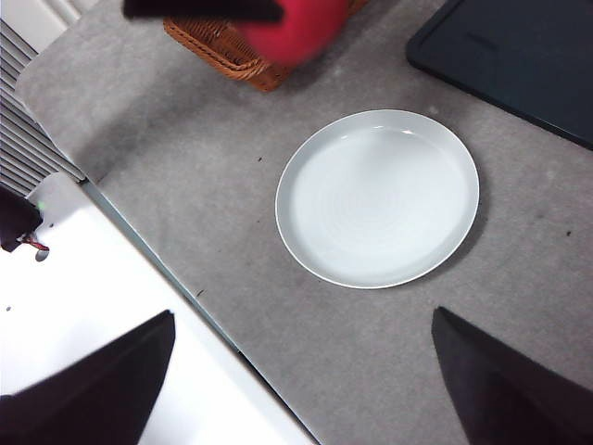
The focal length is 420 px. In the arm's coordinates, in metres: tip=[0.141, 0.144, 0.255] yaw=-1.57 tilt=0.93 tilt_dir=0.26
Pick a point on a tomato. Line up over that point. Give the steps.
Tomato: at (295, 28)
Going straight down, the gripper lands at: (403, 406)
Gap right in the image ≈ -0.015 m
Gap up in the image ≈ 0.170 m
Image right, in the arm's axes = (cos(yaw), sin(yaw)) = (cos(-1.57), sin(-1.57)) = (0.001, -1.000)
Image up, in the arm's axes = (-sin(yaw), cos(yaw)) = (1.000, 0.001)
Move = gap right · image right + gap up · image up = -0.015 · (0.001, -1.000) + 0.170 · (1.000, 0.001) = (0.170, 0.015) m
New position = tip + move = (0.141, 0.144) + (0.170, 0.015) = (0.311, 0.159) m
Distance to move = √(0.170² + 0.015²) = 0.171 m
Already lined up (within 0.02 m)? 0.171 ≥ 0.02, so no
